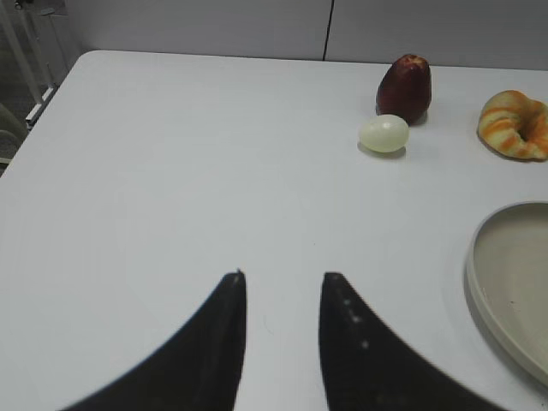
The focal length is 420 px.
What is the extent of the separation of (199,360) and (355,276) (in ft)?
1.06

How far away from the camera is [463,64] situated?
67.6cm

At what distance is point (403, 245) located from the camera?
41.1 cm

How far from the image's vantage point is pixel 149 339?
33.9 centimetres

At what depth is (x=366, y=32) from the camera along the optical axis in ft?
2.09

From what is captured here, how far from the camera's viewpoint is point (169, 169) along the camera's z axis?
1.552 feet

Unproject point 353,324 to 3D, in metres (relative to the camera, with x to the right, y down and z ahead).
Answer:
(0.017, 0.028, 0.090)

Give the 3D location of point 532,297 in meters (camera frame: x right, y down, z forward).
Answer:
(0.225, 0.092, 0.370)

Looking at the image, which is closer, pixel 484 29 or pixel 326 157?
pixel 326 157

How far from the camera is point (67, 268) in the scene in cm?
38.3

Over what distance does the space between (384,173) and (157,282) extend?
274mm

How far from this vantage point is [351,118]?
557 millimetres

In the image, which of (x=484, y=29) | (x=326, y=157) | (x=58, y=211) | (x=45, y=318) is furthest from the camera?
(x=484, y=29)

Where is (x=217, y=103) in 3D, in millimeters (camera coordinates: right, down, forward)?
(-76, -119, 568)

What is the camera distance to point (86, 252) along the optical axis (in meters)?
0.39

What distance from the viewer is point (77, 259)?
388 millimetres

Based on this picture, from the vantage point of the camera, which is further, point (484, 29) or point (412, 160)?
point (484, 29)

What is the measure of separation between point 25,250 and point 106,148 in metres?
0.15

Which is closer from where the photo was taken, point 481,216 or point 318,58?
point 481,216

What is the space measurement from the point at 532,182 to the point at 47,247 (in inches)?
20.30

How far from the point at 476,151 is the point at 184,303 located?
15.21 inches

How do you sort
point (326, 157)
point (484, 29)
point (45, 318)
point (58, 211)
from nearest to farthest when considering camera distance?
point (45, 318), point (58, 211), point (326, 157), point (484, 29)

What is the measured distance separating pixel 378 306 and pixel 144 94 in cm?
41.0
